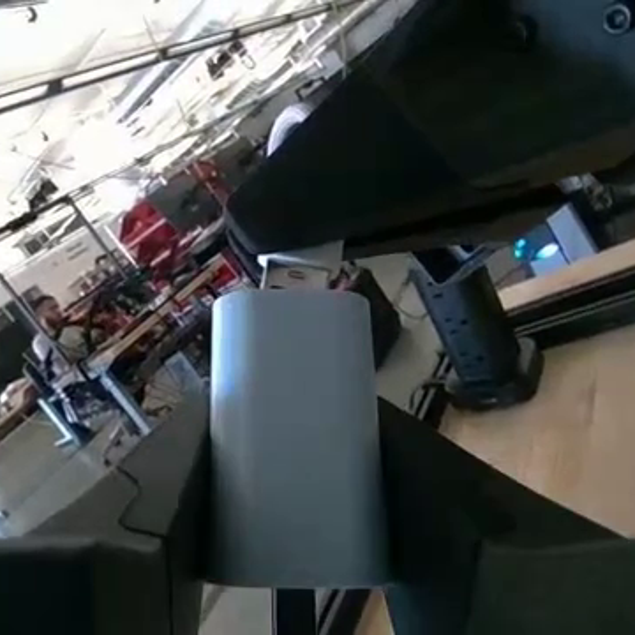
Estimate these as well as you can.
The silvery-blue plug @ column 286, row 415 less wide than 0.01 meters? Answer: no
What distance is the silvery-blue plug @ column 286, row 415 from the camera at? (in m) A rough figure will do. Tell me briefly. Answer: The estimated depth of the silvery-blue plug @ column 286, row 415 from the camera is 0.08 meters.
